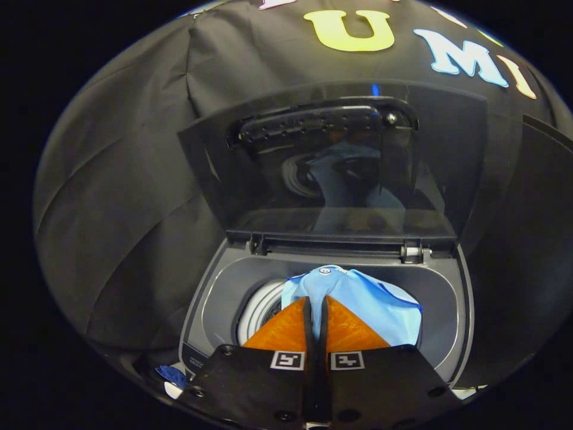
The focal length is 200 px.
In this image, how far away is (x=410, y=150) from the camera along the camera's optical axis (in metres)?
0.142

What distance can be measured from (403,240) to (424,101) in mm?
175

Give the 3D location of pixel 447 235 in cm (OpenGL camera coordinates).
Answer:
(18.9, -2.6, -17.3)

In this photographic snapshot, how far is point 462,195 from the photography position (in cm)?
14.2

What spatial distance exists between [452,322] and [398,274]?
0.338ft

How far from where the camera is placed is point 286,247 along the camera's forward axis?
10.80 inches

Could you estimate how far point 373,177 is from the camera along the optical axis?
0.175 meters

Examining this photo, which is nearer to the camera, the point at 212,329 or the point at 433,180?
the point at 433,180

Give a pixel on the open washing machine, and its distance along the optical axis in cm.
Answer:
(458,310), 12.2 cm

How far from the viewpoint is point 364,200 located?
198 millimetres

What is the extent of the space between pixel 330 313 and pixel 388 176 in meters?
0.150

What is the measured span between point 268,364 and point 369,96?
210 millimetres

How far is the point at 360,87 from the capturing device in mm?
122

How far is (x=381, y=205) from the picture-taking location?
0.193 meters

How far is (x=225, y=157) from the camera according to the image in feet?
0.720

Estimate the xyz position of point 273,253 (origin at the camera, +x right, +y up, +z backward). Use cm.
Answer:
(-1.9, -6.2, -27.4)

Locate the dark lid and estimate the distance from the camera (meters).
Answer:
(332, 161), 0.180 meters

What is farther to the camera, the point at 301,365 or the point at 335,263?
the point at 335,263

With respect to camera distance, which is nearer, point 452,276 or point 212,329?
point 452,276
